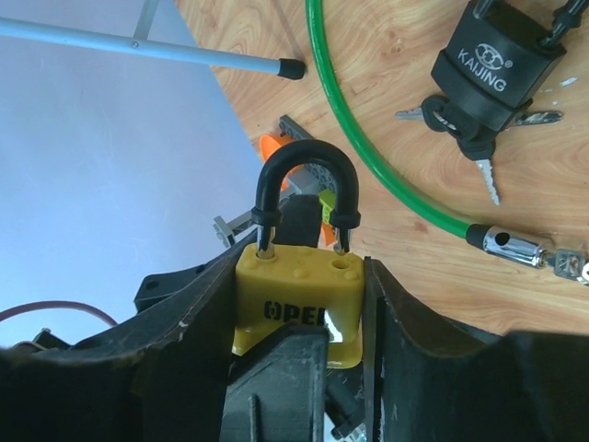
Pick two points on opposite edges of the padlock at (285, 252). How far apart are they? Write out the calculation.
Actual size ≈ 3.9 cm
Opposite edges: (243, 251), (355, 255)
Size in pixels = √((355 − 243)² + (255 − 251)²) = 112 px
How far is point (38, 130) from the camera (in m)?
0.59
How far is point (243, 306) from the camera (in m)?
0.13
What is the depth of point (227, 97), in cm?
63.7
